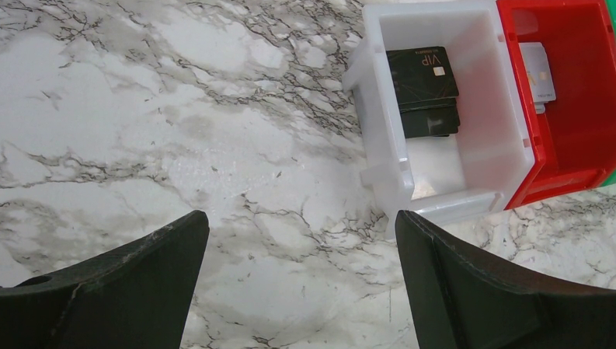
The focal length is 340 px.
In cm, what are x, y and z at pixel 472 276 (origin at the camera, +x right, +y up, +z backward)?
(3.9, -2.4, -7.8)

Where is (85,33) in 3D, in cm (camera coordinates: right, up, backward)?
(-18.4, 11.7, -28.3)

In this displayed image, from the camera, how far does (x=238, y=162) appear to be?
0.966ft

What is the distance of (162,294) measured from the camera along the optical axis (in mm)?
105

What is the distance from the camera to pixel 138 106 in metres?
0.284

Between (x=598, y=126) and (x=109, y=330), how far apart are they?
1.348 feet

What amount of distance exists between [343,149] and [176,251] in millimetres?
219

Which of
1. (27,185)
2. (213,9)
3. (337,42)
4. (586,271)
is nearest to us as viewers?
(27,185)

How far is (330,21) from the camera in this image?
32.7 centimetres

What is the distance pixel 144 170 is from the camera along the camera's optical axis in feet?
0.916

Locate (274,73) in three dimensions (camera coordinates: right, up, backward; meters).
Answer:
(-0.030, 0.093, -0.310)

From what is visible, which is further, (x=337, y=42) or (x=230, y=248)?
(x=337, y=42)

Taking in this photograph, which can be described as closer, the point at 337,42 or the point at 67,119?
the point at 67,119

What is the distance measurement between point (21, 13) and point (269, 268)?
0.941 feet

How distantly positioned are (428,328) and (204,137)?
0.238 meters

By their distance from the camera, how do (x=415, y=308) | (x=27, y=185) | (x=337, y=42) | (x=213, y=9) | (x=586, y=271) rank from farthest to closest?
(x=586, y=271)
(x=337, y=42)
(x=213, y=9)
(x=27, y=185)
(x=415, y=308)

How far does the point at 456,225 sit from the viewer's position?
1.076 ft

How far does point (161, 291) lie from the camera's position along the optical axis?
10.4 cm

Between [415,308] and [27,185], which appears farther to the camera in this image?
[27,185]

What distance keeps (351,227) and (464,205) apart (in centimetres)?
10.1

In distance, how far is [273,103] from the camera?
306 mm

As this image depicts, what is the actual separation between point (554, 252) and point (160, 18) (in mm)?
453

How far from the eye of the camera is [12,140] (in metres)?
0.264
